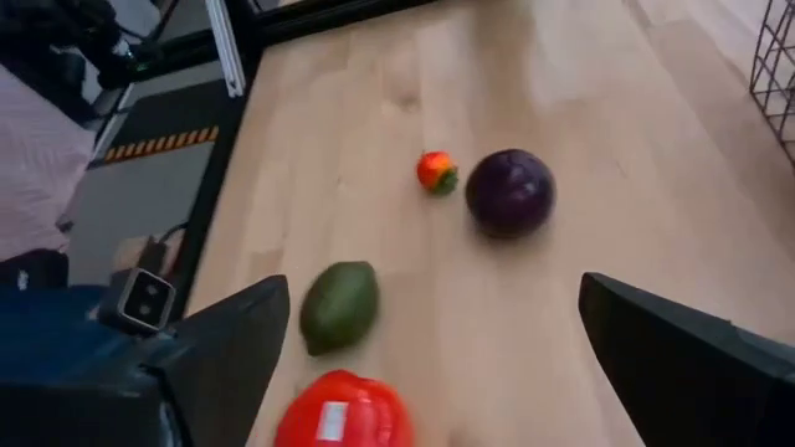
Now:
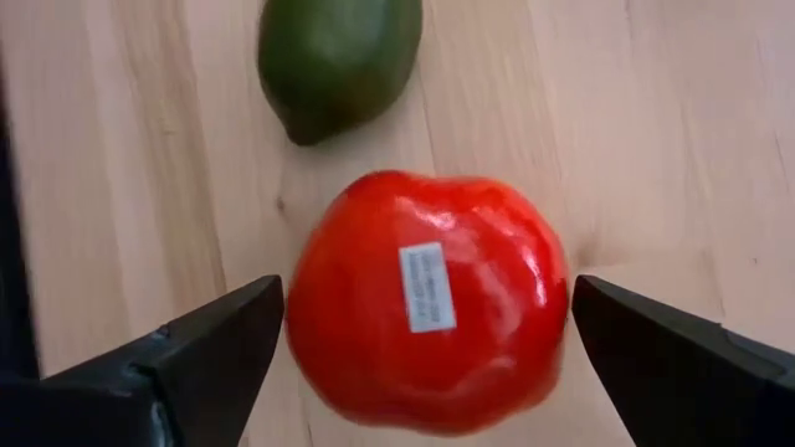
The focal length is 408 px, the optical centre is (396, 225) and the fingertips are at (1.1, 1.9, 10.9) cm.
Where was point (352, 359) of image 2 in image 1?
out of view
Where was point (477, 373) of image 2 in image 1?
out of view
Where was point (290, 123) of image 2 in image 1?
[308, 347]
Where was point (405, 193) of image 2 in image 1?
[344, 380]
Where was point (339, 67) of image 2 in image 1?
[327, 326]
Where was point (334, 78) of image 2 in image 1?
[325, 330]
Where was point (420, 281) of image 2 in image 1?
[333, 418]
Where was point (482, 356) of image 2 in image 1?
out of view
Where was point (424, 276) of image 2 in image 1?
[335, 416]
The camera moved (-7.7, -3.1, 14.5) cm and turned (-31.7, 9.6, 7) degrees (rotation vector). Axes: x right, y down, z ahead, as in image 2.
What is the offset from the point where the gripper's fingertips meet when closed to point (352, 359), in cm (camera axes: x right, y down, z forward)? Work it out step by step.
Same point in image 1: out of view, so can't triangulate
Estimated depth: about 9.5 cm
Right of the camera = (x - centre x) * depth / focal length = (352 - 396) * 9.5 / 408 = -1.0 cm
Down from the camera = (y - centre y) * depth / focal length = (359 - 225) * 9.5 / 408 = 3.1 cm
Offset = (right, down, depth) - fingertips = (-1.0, 3.1, 9.5) - (1.1, 1.9, 10.9) = (-2.1, 1.2, -1.4) cm
Between the fingers? maybe
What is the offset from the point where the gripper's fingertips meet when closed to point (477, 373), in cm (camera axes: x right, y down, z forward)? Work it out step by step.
Same point in image 1: out of view, so can't triangulate
Estimated depth: about 9.1 cm
Right of the camera = (x - centre x) * depth / focal length = (477 - 396) * 9.1 / 408 = 1.8 cm
Down from the camera = (y - centre y) * depth / focal length = (373 - 225) * 9.1 / 408 = 3.3 cm
Offset = (right, down, depth) - fingertips = (1.8, 3.3, 9.1) - (1.1, 1.9, 10.9) = (0.7, 1.4, -1.8) cm
Between the fingers? yes
